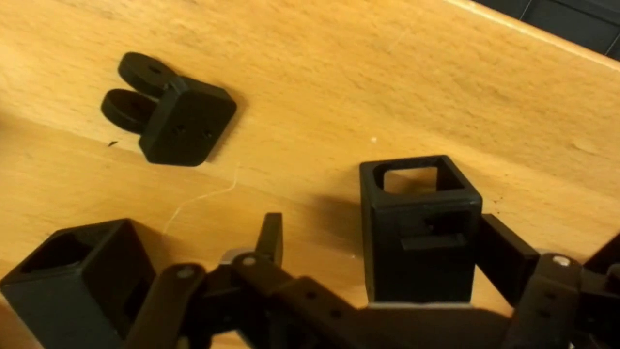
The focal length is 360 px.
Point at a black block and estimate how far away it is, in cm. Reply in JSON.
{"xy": [420, 227], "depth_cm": 14.7}
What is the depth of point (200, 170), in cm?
18.3
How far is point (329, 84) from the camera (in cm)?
16.3
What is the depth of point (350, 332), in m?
0.077
